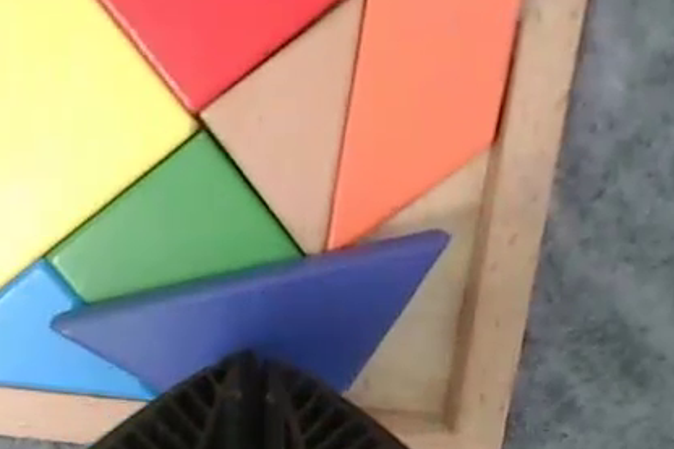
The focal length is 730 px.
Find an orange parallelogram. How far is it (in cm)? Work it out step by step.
Pixel: (433, 68)
Edges: (358, 44), (507, 74)
Size in pixels = √((507 − 358)² + (74 − 44)²) = 152 px
Real size ≈ 2.6 cm
Distance from the camera = focal length × real size ÷ size in pixels = 730 × 2.6 ÷ 152 = 12.5 cm
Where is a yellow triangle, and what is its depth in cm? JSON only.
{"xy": [5, 117], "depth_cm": 12.6}
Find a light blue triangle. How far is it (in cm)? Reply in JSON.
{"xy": [5, 344], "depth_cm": 13.4}
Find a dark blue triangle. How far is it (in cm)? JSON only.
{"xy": [264, 313], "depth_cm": 12.6}
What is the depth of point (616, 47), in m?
0.134
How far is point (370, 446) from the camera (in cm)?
10.3
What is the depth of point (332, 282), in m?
0.125
